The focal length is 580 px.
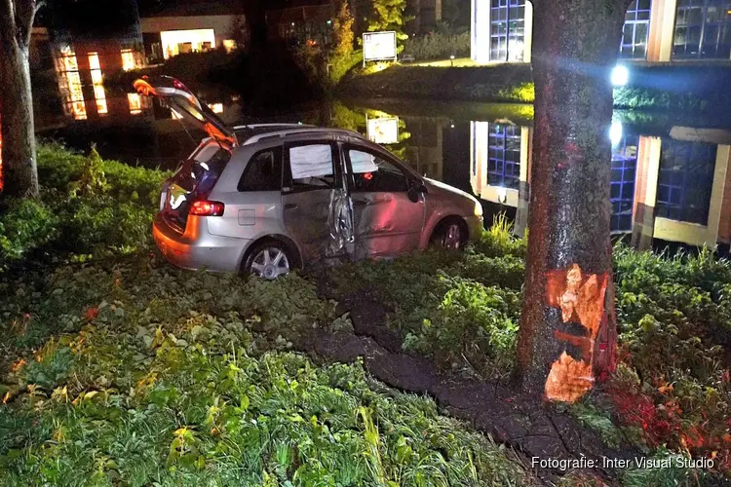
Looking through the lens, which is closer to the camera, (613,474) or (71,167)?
(613,474)

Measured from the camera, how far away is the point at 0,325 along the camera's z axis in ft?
16.0

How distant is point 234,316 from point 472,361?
1.89 m

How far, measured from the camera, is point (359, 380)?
148 inches

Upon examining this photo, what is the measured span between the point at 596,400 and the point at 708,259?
3.94 metres

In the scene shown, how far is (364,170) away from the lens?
6.77 meters

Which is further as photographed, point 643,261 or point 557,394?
point 643,261

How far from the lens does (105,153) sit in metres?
17.7

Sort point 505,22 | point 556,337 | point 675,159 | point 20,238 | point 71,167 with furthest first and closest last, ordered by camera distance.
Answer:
point 505,22 → point 675,159 → point 71,167 → point 20,238 → point 556,337

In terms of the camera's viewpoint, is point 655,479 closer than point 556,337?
Yes

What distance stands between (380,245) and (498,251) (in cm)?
169

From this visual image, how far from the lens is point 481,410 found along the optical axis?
3.84 m

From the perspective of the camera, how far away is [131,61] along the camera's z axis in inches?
1724

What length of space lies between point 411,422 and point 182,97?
13.2 ft

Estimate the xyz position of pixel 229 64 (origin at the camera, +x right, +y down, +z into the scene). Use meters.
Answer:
(-9.80, -12.89, 41.53)

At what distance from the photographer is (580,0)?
344cm

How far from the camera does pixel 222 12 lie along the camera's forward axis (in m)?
48.1

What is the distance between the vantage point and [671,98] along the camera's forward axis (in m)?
23.5

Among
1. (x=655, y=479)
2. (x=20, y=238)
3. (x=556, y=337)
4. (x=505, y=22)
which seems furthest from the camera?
(x=505, y=22)

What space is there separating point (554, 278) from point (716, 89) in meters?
23.4

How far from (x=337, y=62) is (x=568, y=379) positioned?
1381 inches

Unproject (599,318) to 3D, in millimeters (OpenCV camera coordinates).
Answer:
(1565, 498, 3850)

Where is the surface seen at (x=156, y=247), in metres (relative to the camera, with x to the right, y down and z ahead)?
(-2.80, 0.06, 7.73)
